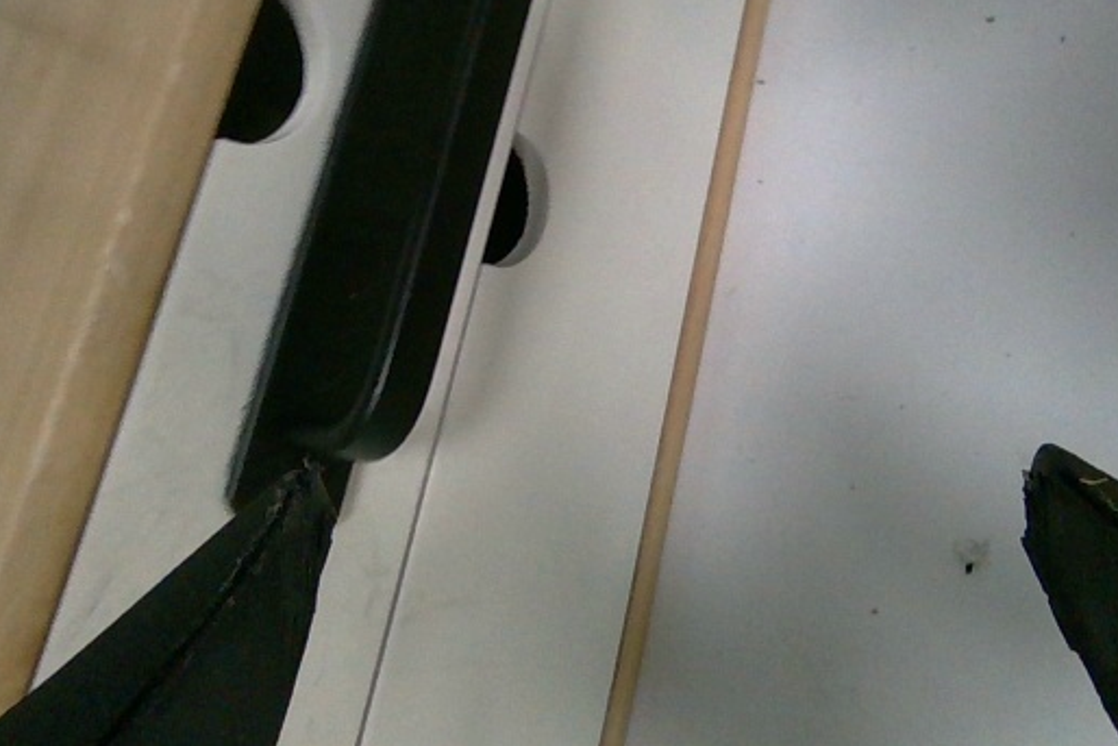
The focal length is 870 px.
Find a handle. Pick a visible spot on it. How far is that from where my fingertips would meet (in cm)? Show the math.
Where the fingertips would meet: at (648, 456), depth ≈ 10.2 cm
Handle: at (377, 270), depth ≈ 18.4 cm
Ahead = object depth - fingertip depth = 18.4 - 10.2 = 8.2 cm
Right of the fingertips ≈ -5.0 cm
Down from the fingertips ≈ -2.2 cm
Distance = √(ahead² + right² + down²) = √(8.2² + (-5.0)² + (-2.2)²) = 9.9 cm
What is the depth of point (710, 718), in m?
0.279
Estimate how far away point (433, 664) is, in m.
0.226
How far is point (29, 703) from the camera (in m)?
0.066
